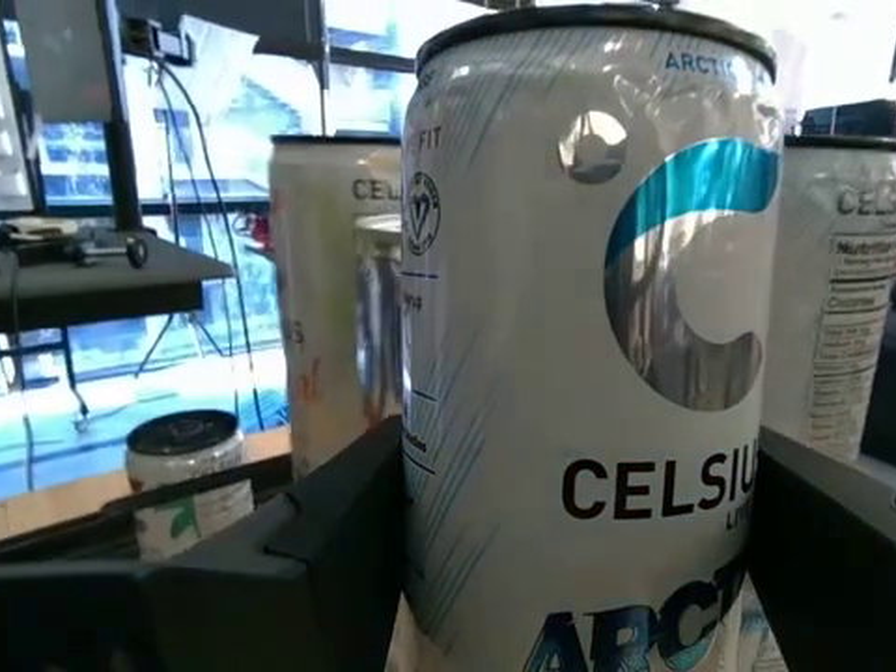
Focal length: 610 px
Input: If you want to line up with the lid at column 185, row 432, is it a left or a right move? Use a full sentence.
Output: To center on the lid at column 185, row 432, the arm must translate left.
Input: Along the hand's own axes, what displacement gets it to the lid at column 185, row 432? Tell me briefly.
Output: Go 193 mm left, 105 mm down and 185 mm forward.
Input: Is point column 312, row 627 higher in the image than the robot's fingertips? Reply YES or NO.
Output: NO.
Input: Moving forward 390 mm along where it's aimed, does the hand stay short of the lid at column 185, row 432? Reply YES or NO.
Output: NO.
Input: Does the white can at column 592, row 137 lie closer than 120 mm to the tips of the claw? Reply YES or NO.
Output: YES.
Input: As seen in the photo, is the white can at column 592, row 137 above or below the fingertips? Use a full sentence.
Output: In the photo, the white can at column 592, row 137 is above the fingertips.
